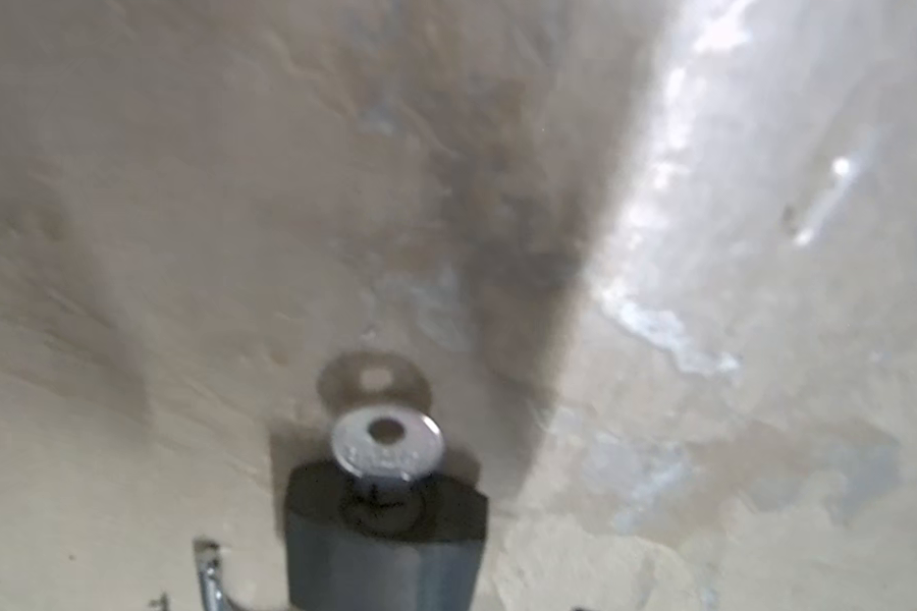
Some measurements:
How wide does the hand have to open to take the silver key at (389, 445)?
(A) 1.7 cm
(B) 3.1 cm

(A)

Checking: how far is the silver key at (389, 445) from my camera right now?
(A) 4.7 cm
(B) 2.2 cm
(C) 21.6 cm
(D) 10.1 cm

(D)

